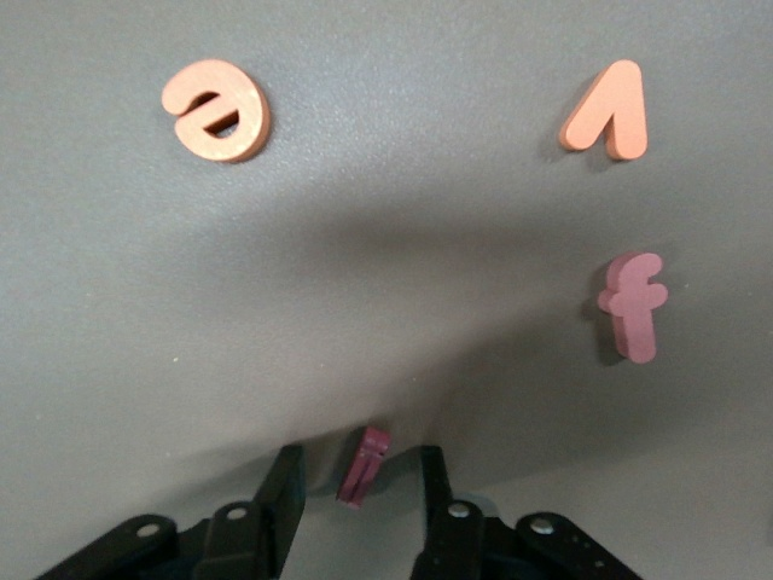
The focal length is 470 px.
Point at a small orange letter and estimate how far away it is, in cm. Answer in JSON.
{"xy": [213, 97], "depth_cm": 12.6}
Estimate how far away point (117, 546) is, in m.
0.102
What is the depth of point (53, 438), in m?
0.151
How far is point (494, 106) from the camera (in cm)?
13.0
